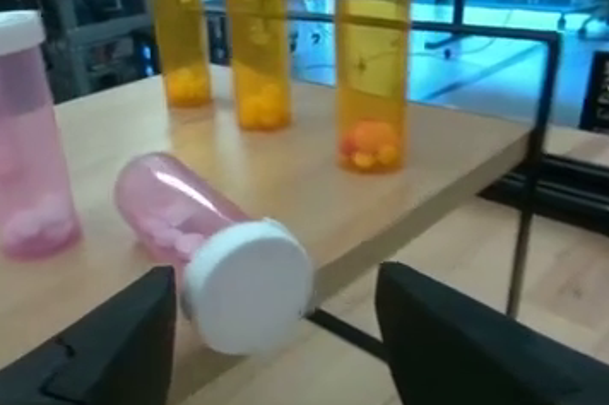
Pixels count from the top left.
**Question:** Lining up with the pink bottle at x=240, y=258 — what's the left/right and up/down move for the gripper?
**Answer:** 0.7 cm to the left / 0.8 cm up

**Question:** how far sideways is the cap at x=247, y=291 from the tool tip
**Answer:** 0.6 cm to the left

